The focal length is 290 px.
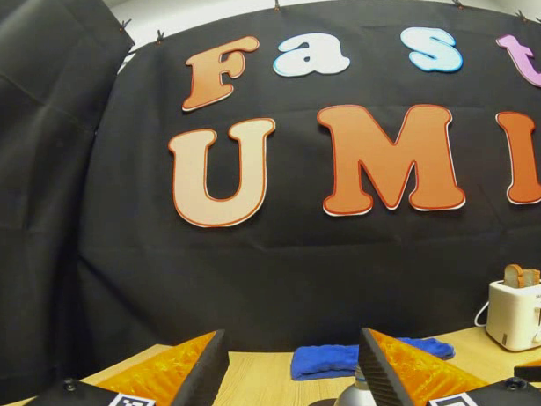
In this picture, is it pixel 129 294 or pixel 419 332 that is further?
pixel 129 294

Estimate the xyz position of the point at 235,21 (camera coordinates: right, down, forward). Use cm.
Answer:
(-15.6, -83.8, 91.8)

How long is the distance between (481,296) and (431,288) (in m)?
0.159

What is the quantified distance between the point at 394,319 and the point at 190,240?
0.559 metres

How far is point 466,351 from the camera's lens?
0.432m

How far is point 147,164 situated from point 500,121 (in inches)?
41.48

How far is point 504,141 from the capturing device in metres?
0.558

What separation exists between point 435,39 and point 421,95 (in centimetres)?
32.3

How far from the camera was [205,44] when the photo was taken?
3.005 feet

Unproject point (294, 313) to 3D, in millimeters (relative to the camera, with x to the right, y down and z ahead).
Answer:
(54, 295, 617)

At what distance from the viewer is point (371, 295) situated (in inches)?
23.29

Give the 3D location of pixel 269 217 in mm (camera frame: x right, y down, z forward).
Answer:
(-2, 40, 657)

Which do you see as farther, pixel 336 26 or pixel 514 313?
pixel 336 26

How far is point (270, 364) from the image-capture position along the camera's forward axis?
54.8 cm

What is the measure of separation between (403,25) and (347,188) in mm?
725

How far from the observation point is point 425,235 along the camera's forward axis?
23.02 inches

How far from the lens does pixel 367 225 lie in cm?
60.4

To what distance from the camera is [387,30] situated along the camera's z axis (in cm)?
72.1

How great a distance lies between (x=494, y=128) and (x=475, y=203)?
265mm

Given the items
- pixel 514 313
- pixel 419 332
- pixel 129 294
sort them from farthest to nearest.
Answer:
1. pixel 129 294
2. pixel 419 332
3. pixel 514 313

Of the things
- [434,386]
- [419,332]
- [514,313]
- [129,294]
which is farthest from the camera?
[129,294]

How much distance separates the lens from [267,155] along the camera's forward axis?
0.699 meters
